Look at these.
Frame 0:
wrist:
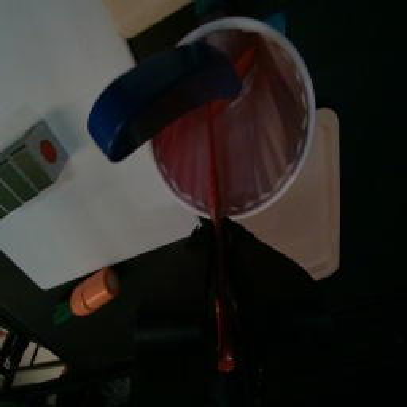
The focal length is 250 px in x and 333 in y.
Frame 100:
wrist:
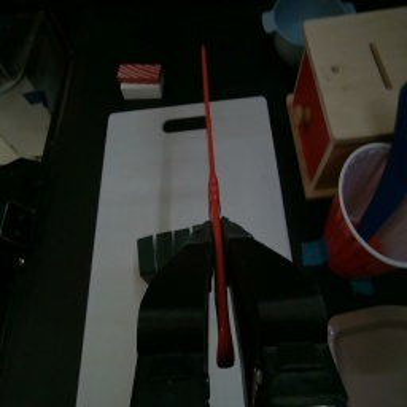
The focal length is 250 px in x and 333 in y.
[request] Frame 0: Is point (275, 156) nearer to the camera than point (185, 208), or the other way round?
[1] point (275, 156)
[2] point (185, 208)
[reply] 1
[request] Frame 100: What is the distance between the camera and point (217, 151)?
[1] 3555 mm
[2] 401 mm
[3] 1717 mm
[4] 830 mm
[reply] 2
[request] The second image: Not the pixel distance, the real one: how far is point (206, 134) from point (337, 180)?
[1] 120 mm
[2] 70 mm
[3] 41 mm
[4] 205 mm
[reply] 4
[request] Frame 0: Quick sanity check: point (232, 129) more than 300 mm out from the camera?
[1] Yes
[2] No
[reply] 2
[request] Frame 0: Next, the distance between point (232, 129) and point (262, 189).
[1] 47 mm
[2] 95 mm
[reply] 1
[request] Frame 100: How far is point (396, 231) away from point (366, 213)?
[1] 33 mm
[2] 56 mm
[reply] 1
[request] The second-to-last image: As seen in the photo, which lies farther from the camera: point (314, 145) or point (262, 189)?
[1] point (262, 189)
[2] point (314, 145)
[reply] 2
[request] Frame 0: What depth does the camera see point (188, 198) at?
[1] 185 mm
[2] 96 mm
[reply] 1
